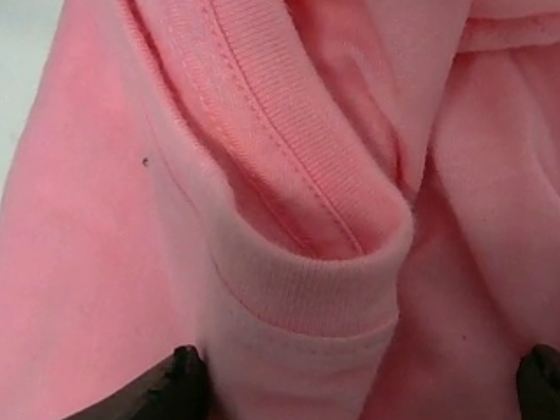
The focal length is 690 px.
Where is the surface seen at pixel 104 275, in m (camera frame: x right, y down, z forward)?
(-0.041, 0.016, 0.171)

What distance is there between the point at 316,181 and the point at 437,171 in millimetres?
31

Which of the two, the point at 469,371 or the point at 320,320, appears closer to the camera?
the point at 320,320

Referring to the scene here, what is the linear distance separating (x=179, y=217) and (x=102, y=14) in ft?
0.148

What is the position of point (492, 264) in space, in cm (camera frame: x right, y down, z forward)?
(4.2, 1.1, 13.3)

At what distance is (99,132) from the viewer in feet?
0.563

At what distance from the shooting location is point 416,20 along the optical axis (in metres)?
0.121

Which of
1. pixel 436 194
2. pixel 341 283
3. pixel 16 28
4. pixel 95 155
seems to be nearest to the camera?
pixel 341 283

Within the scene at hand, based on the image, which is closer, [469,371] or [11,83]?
[469,371]

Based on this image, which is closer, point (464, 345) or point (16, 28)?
point (464, 345)

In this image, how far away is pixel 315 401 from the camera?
5.01 inches

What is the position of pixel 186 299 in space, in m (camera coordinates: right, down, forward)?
(-0.019, 0.019, 0.149)

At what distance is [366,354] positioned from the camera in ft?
0.405

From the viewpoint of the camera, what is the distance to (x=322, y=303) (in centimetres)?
11.6

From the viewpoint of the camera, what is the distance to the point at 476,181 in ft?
0.433

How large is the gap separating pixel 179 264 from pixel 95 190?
37 mm

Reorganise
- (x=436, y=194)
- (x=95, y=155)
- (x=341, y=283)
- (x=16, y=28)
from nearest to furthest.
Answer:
(x=341, y=283) → (x=436, y=194) → (x=95, y=155) → (x=16, y=28)

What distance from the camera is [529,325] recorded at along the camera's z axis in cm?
13.4

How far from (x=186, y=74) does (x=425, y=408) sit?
0.082m

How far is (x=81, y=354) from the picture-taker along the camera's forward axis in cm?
17.5

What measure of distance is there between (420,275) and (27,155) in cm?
10.5

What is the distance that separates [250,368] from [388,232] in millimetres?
36

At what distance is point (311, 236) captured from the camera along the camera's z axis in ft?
0.389
